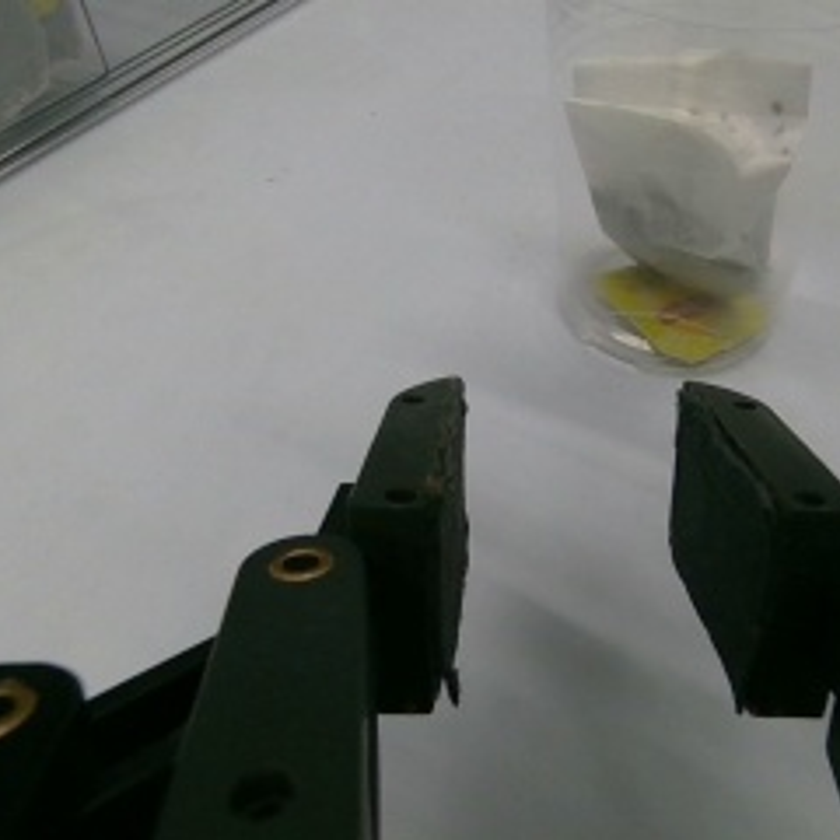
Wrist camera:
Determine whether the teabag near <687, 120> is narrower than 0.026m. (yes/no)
No
